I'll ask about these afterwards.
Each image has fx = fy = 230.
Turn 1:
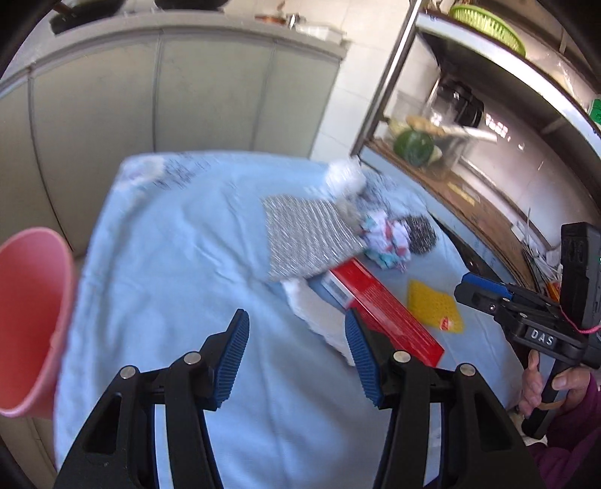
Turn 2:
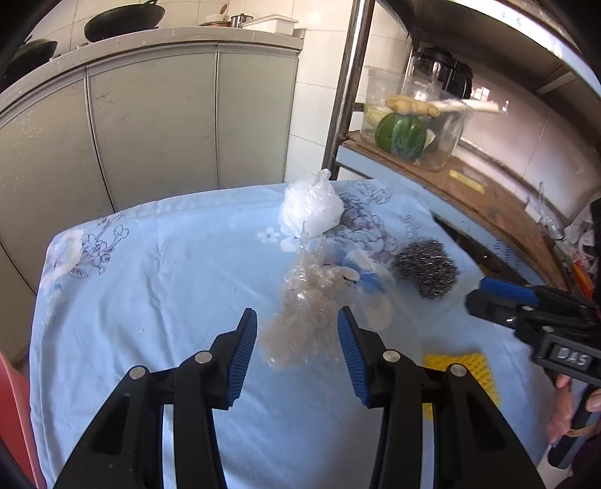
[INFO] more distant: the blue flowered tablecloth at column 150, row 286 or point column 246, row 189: point column 246, row 189
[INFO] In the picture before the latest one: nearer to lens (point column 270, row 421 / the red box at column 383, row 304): point column 270, row 421
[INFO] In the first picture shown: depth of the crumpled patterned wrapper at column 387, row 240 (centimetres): 24.4
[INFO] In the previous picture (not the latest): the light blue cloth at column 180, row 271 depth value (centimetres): 18.9
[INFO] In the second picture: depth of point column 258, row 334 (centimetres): 16.3
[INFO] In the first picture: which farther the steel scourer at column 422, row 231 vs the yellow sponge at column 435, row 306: steel scourer
